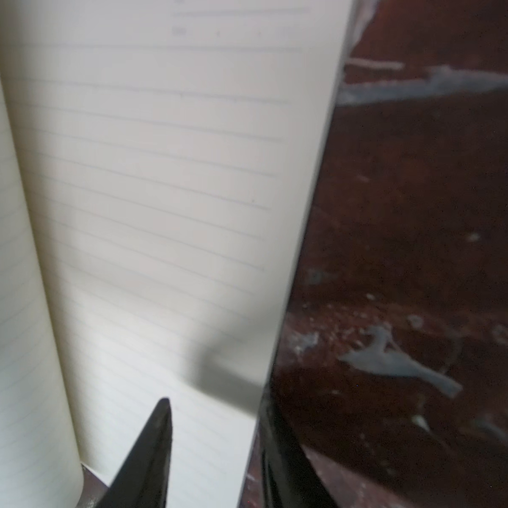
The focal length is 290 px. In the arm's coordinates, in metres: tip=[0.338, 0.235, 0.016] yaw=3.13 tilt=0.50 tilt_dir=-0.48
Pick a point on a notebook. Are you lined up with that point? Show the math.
Notebook: pixel (66, 157)
Spot straight below the gripper: (226, 395)
Error right in the picture ≈ -0.052 m
Error up in the picture ≈ 0.076 m
Picture right, in the arm's axes = (cos(yaw), sin(yaw)) = (cos(3.13), sin(3.13)) = (-1.000, 0.012)
Picture up, in the arm's axes = (-sin(yaw), cos(yaw)) = (-0.012, -1.000)
Move = error right × picture right + error up × picture up = -0.052 × (-1.000, 0.012) + 0.076 × (-0.012, -1.000) = (0.051, -0.077) m
New position = tip + move = (0.338, 0.235) + (0.051, -0.077) = (0.389, 0.158) m
Length of the move = √(0.051² + (-0.077)²) = 0.092 m
Lined up (within 0.02 m)? 0.092 ≥ 0.02, so no
